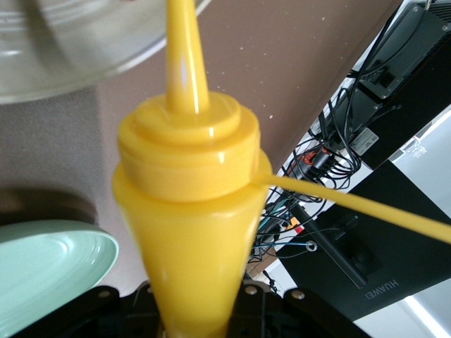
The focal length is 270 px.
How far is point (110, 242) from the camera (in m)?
0.259
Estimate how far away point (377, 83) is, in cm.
42.6
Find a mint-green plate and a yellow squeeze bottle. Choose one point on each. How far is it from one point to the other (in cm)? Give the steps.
Mint-green plate: pixel (52, 260), depth ≈ 25.4 cm
Yellow squeeze bottle: pixel (188, 198), depth ≈ 7.6 cm
Difference in the image plane ≈ 17.2 cm
Depth difference = 25.4 − 7.6 = 17.8 cm
Total distance = √(difference in the image plane² + depth difference²) = √(17.2² + 17.8²) = 24.8 cm
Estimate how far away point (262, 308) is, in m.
0.104
